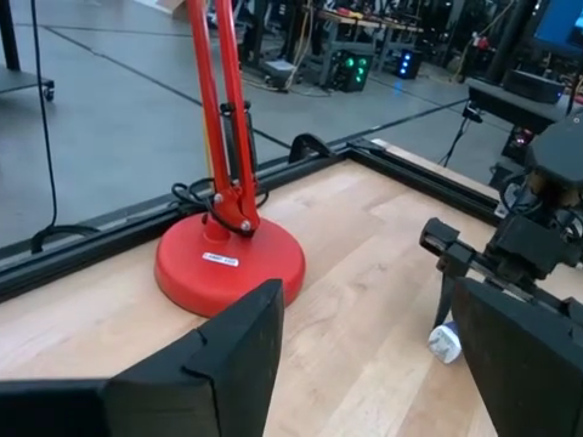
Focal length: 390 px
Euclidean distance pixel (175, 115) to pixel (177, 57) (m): 1.84
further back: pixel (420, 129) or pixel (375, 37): pixel (375, 37)
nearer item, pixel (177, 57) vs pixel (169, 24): pixel (177, 57)
